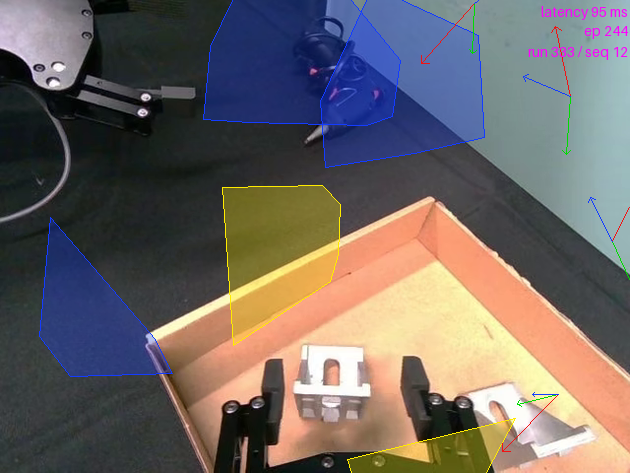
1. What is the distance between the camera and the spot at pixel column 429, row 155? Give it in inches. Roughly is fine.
15 in.
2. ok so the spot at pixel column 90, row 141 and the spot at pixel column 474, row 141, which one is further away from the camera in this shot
The spot at pixel column 474, row 141.
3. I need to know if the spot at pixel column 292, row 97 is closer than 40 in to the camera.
Yes.
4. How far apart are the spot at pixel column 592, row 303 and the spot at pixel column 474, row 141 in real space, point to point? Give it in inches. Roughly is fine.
19 in.
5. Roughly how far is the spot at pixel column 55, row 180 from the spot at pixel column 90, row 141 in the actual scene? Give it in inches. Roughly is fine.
2 in.
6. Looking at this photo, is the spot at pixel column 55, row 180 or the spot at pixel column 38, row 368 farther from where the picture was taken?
The spot at pixel column 55, row 180.
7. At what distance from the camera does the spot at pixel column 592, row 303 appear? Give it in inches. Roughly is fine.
11 in.
